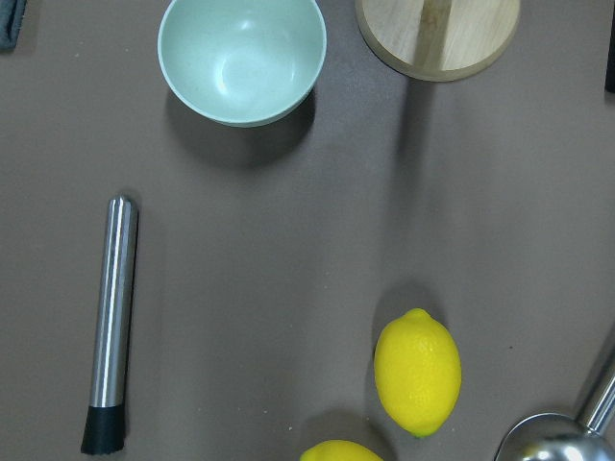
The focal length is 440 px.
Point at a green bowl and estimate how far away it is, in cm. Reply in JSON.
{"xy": [242, 61], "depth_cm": 40.2}
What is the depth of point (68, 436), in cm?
36.9
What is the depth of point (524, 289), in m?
0.377
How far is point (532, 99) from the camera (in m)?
0.398
